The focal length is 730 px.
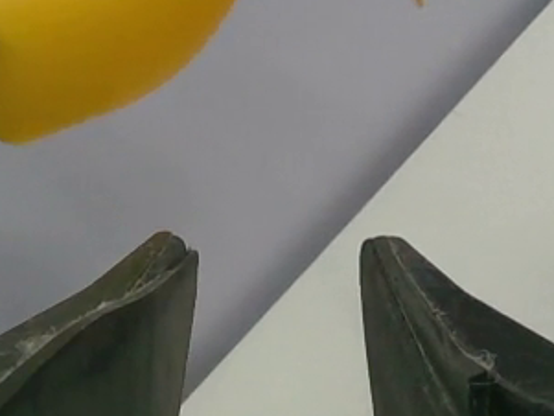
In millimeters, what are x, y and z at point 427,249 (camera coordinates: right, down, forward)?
(148, 40, 712)

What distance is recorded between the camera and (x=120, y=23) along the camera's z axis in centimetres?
24.1

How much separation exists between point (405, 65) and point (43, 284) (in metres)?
0.45

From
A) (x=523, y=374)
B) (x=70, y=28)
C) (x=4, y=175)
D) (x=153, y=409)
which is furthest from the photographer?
(x=4, y=175)

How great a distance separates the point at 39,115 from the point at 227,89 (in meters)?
0.46

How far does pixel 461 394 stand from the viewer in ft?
0.24

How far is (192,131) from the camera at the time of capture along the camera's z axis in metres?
0.71

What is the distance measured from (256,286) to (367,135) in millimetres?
209

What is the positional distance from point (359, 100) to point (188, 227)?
0.23 m

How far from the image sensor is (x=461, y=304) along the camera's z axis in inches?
4.08

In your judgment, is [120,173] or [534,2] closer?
[120,173]

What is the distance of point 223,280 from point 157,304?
67.7 centimetres

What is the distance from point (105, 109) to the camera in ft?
0.87

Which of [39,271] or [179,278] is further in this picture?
[39,271]

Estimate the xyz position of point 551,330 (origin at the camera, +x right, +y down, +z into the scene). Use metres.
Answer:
(0.218, 0.097, 0.578)

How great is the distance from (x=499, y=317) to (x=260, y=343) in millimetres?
679

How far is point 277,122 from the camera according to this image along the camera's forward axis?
0.75 m

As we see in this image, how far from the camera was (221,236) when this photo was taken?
76.8cm

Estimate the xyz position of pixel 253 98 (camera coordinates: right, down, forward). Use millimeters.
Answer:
(-24, -111, 728)

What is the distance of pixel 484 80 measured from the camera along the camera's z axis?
827 millimetres

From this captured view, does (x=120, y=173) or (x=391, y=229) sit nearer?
(x=120, y=173)

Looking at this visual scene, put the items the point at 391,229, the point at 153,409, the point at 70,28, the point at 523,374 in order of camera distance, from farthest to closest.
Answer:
the point at 391,229 → the point at 70,28 → the point at 153,409 → the point at 523,374

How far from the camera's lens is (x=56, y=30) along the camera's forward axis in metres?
0.24
